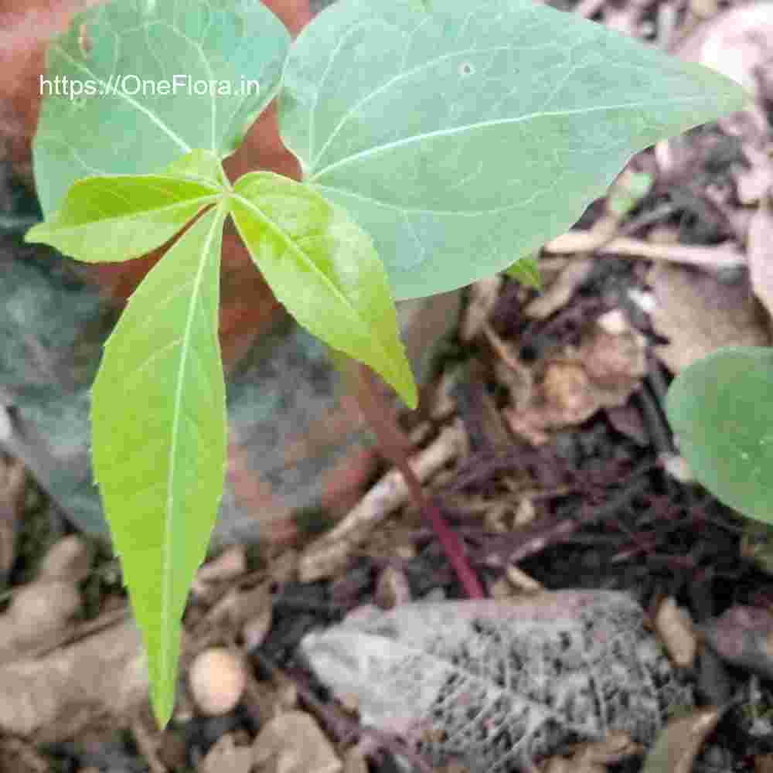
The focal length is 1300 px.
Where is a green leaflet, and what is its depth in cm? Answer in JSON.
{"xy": [165, 439], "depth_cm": 13.8}
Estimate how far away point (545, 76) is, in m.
0.150
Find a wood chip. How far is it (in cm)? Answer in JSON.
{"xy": [377, 507], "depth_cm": 23.2}
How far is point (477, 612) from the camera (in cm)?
20.8
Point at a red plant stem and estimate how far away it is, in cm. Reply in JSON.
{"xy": [400, 460], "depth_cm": 19.5}
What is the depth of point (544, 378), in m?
0.235
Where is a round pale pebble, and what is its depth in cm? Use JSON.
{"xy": [217, 680], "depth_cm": 21.4}
